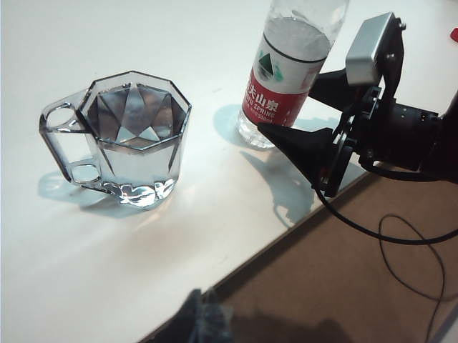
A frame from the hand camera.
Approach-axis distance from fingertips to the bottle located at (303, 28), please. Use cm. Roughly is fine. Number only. 22
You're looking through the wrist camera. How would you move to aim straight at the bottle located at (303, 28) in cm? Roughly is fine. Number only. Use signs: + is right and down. [6, -5]
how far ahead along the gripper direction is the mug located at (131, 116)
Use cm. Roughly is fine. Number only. 21
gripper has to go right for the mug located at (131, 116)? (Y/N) N
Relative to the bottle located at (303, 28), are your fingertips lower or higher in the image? lower
